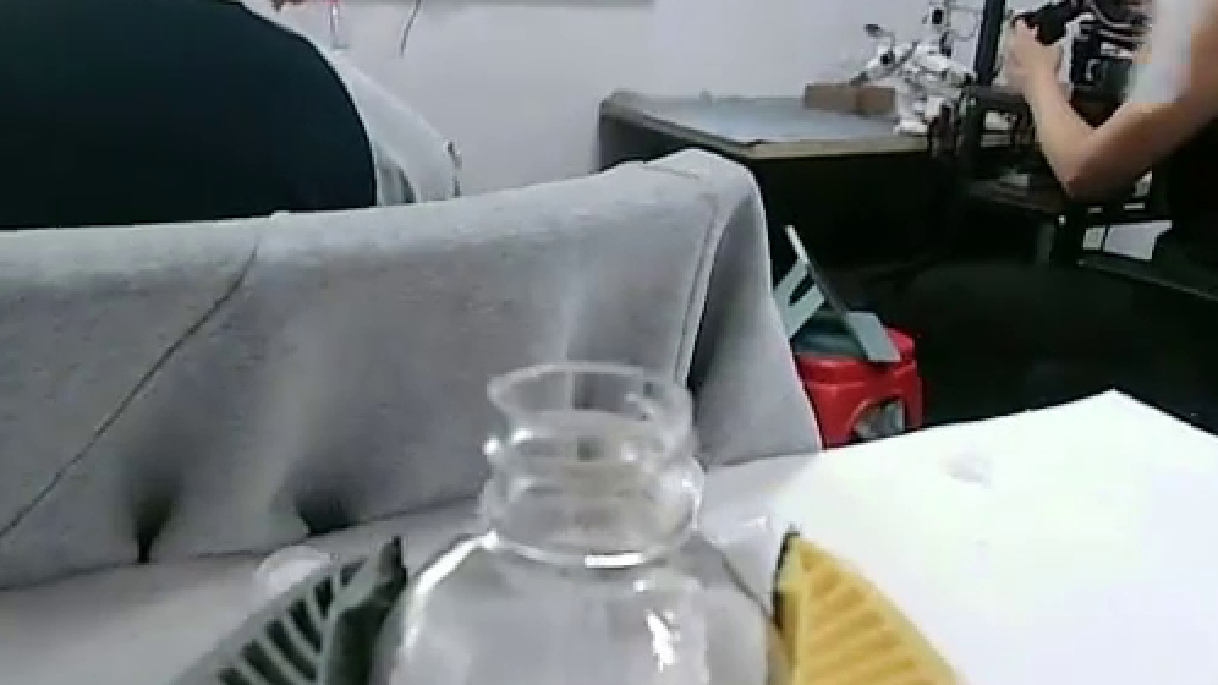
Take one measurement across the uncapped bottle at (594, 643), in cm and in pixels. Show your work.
Actual size ≈ 3.8 cm
Opposite edges: (382, 643), (774, 643)
Apparent size = 774 - 382 = 392 px
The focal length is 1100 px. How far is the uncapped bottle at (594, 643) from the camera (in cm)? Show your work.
Depth = focal length × actual size / apparent size = 1100 × 3.8 / 392 = 10.7 cm
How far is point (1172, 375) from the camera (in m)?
1.202
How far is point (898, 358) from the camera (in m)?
1.380
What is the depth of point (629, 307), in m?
0.471
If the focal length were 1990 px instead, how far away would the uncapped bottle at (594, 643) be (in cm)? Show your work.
Depth = focal length × actual size / apparent size = 1990 × 3.8 / 392 = 19.3 cm
